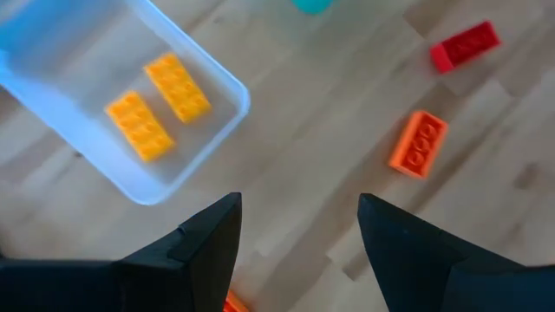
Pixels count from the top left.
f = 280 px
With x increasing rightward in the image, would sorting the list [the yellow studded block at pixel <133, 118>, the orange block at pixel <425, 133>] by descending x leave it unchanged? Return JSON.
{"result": "no"}

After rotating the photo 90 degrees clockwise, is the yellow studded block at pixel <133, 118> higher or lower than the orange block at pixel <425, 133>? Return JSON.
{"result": "higher"}

